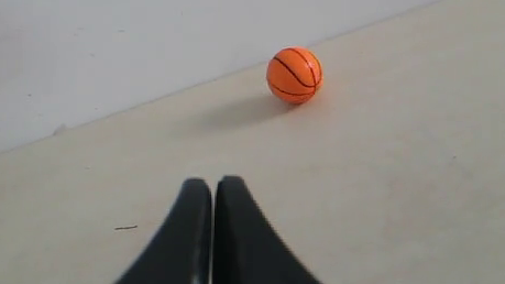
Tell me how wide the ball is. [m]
approximately 0.061 metres
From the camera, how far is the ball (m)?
approximately 0.569 metres
